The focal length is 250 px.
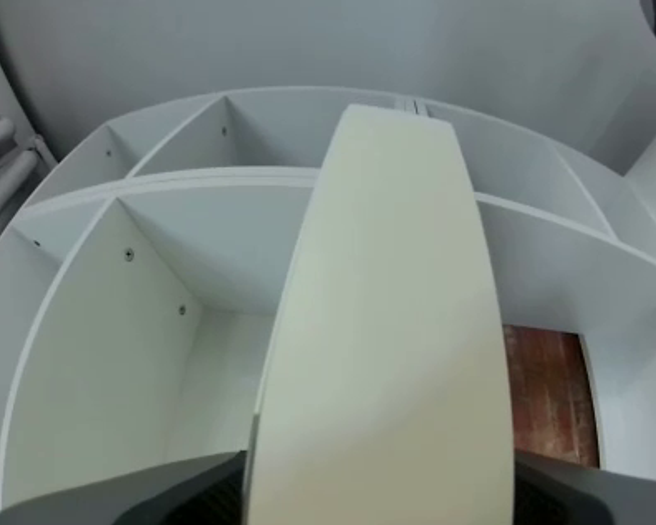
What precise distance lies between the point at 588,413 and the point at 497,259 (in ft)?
1.60

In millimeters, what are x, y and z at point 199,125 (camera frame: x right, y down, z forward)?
(-201, -219, 376)

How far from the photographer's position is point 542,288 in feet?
0.93

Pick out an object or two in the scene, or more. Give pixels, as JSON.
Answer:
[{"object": "slab", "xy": [376, 383]}]

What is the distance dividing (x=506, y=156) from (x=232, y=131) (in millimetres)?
515

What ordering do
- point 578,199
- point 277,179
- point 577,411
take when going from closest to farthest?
point 277,179 → point 578,199 → point 577,411

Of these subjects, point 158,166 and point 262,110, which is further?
point 262,110

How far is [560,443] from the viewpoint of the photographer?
275 millimetres

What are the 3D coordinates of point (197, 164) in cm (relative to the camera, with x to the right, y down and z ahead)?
(-20.4, -15.9, 38.9)

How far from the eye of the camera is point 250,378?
0.35m

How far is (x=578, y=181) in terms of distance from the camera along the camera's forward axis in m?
0.27

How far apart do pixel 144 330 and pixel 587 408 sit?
2.751 feet

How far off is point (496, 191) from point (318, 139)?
37.3 centimetres

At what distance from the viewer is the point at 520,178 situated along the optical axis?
42.8 centimetres

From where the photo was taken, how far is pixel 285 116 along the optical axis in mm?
447

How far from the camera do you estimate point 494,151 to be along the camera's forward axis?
16.19 inches

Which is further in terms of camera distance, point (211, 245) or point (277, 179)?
point (211, 245)

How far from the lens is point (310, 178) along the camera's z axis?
0.23 meters
